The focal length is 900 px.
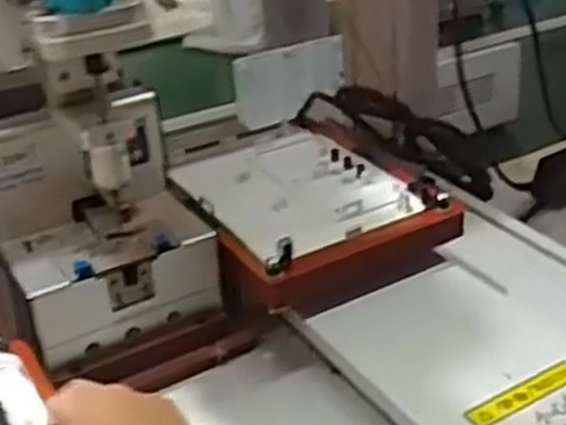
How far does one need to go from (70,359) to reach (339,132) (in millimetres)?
299

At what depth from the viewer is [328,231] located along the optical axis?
609 mm

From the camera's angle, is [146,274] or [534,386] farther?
[146,274]

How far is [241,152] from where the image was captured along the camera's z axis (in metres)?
0.717

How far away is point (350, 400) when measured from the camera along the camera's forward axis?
0.551 m

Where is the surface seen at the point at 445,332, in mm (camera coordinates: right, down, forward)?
(100, 73, 559)

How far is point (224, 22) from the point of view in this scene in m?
1.601

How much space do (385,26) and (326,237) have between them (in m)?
0.282

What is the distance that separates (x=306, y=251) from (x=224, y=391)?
0.101m

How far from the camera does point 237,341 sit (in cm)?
60.2

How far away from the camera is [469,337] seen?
554 mm

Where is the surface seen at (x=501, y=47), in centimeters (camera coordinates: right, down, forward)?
(29.5, -22.3, 119.3)

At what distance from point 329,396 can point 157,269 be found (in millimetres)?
133

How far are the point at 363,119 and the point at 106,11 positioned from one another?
392mm

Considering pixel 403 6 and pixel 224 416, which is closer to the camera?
pixel 224 416

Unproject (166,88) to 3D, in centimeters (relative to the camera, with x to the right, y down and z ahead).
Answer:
(-21.4, -22.8, 166.2)

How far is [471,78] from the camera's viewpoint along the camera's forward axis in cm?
121.4

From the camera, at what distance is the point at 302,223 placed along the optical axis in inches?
24.46

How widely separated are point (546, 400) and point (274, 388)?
166mm

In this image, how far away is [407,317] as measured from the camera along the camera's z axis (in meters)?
0.572

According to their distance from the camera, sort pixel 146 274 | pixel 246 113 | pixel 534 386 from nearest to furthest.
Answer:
pixel 534 386
pixel 146 274
pixel 246 113

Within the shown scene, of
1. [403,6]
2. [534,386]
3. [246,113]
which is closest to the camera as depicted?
[534,386]

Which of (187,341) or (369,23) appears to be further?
(369,23)
